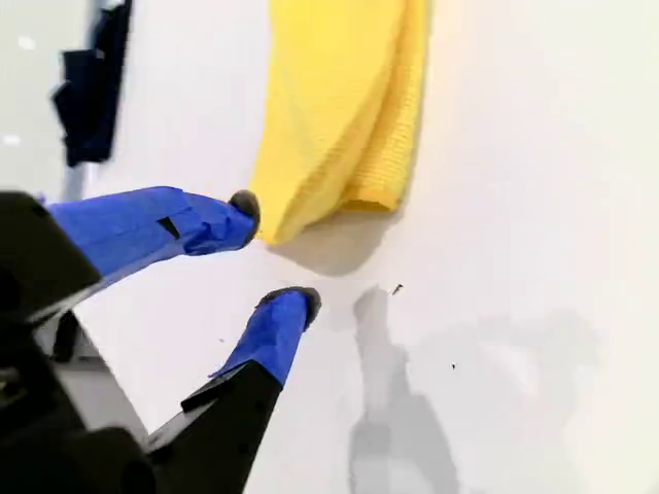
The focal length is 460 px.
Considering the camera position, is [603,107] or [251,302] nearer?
[603,107]

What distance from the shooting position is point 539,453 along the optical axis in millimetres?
127

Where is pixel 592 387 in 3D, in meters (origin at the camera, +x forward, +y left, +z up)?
(0.121, -0.067, -0.037)

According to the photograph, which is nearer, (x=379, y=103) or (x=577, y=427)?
(x=577, y=427)

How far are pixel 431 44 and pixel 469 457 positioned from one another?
0.144 metres

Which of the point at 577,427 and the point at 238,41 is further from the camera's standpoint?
the point at 238,41

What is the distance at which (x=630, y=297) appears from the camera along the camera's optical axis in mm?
119

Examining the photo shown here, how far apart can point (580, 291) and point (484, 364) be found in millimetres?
35

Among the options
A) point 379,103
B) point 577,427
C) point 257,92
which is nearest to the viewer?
point 577,427

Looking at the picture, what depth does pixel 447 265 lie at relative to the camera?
6.21 inches

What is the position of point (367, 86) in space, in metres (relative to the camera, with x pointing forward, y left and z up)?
(0.169, -0.012, 0.058)

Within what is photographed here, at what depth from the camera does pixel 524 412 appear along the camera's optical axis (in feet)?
0.432

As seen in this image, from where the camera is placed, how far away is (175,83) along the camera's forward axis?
354 mm

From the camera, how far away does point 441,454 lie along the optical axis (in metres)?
0.147

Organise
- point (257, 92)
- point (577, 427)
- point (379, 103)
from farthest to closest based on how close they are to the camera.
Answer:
point (257, 92)
point (379, 103)
point (577, 427)

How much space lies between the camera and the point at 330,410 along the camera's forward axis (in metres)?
0.184

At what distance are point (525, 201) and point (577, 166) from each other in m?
0.017

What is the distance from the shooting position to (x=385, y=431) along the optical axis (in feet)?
0.537

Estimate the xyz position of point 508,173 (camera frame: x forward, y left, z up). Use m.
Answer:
(0.148, -0.055, 0.023)

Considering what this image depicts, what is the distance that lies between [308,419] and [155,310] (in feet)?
0.529

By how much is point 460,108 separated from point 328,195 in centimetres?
5.6

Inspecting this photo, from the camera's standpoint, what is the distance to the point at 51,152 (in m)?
0.655

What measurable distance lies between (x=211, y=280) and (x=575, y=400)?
19.3cm
